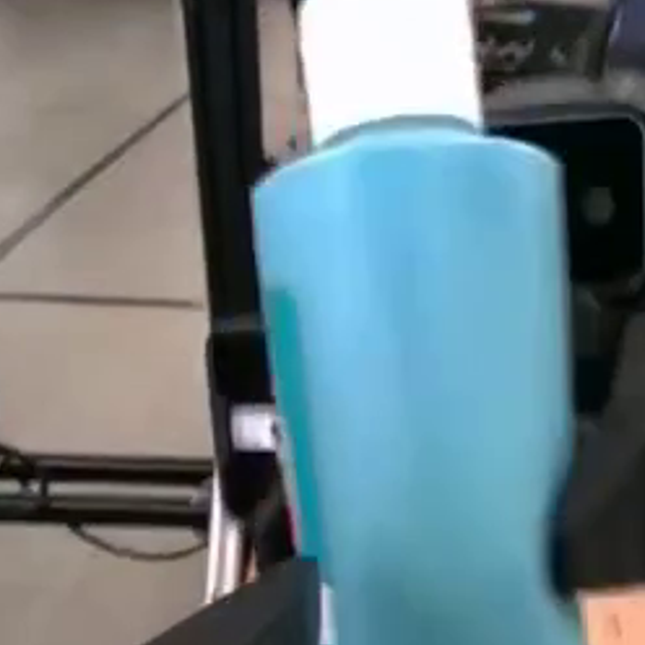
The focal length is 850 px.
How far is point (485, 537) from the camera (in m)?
0.113
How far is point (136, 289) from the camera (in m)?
3.174
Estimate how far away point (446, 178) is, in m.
0.111
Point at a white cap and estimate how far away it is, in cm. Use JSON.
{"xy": [386, 42], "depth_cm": 12.1}
